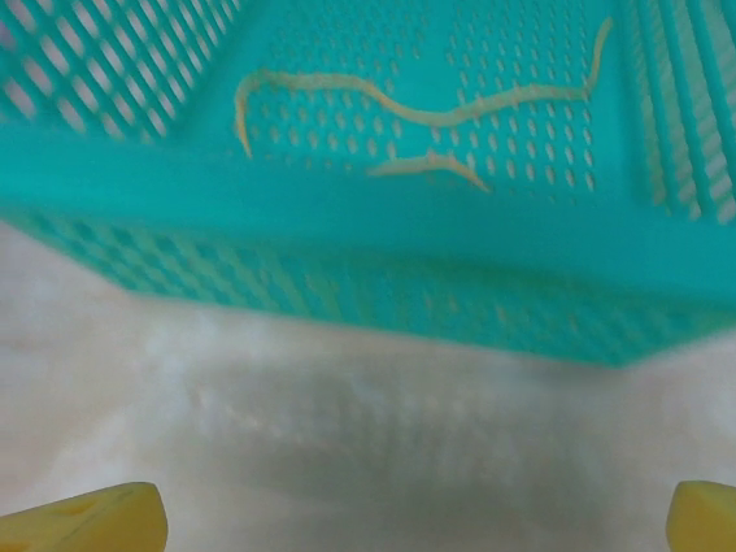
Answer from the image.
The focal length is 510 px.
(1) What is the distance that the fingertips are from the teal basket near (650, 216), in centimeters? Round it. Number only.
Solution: 6
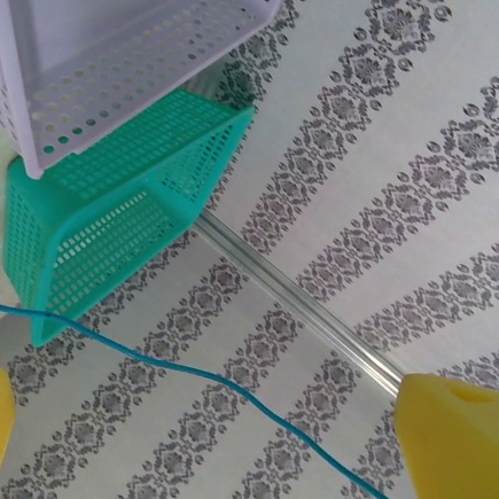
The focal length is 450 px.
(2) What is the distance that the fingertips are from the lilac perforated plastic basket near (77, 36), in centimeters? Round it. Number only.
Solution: 37
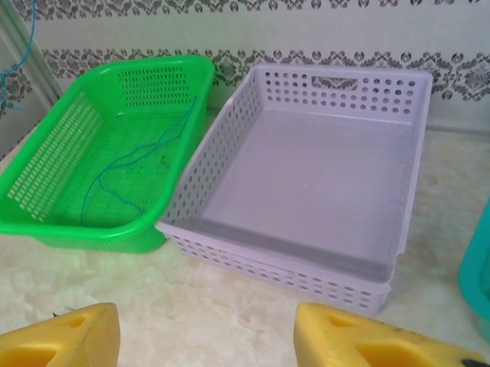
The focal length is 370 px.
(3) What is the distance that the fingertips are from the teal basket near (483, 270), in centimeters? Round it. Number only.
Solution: 30
